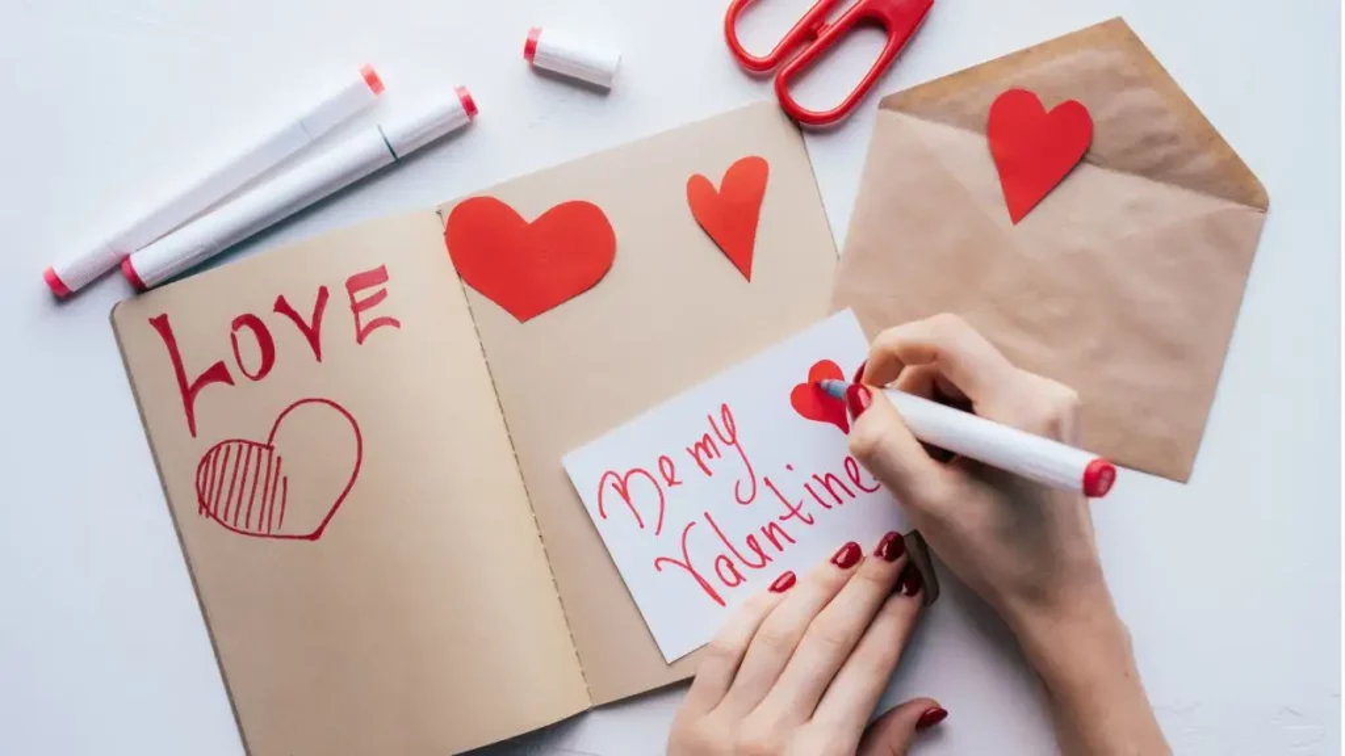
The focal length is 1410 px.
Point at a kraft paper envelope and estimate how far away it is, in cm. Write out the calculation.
Pixel: (1079, 250)
Opposite edges: (881, 104), (1224, 349)
Apparent span = √((1224 − 881)² + (349 − 104)²) = 422 px
Actual span ≈ 17.5 cm
Distance = focal length × actual span / apparent span = 1410 × 17.5 / 422 = 58.5 cm
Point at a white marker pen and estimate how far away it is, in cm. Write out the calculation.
Pixel: (296, 192)
Opposite edges: (126, 277), (470, 100)
Apparent span = √((470 − 126)² + (277 − 100)²) = 387 px
Actual span ≈ 16.0 cm
Distance = focal length × actual span / apparent span = 1410 × 16.0 / 387 = 58.3 cm
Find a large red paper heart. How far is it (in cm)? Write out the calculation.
Pixel: (528, 252)
Opposite edges: (448, 248), (614, 257)
Apparent span = √((614 − 448)² + (257 − 248)²) = 166 px
Actual span ≈ 6.9 cm
Distance = focal length × actual span / apparent span = 1410 × 6.9 / 166 = 58.6 cm
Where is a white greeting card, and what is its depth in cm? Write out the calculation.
Pixel: (733, 486)
Opposite edges: (625, 580), (867, 348)
Apparent span = √((867 − 625)² + (580 − 348)²) = 335 px
Actual span ≈ 14.0 cm
Distance = focal length × actual span / apparent span = 1410 × 14.0 / 335 = 58.9 cm
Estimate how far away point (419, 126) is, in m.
0.58
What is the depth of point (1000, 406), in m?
0.53
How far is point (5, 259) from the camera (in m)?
0.59
